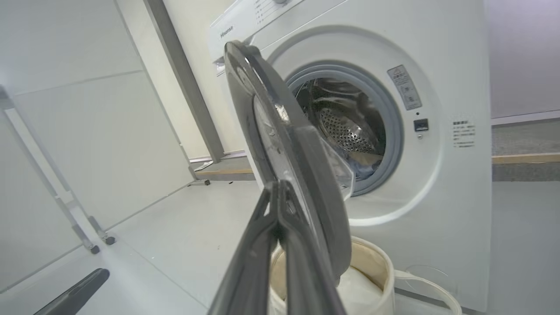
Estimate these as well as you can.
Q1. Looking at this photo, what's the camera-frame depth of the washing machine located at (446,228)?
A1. 0.42 meters

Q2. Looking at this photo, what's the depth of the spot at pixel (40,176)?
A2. 1.39 meters

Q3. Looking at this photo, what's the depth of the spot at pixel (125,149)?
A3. 1.89 meters

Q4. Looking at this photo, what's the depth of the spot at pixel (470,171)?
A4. 0.36 meters

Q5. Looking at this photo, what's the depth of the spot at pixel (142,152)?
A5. 2.00 meters

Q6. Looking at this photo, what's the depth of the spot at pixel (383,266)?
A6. 0.50 meters

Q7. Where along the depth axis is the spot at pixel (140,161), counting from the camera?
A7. 1.98 meters

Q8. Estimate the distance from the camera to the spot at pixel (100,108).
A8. 1.75 meters

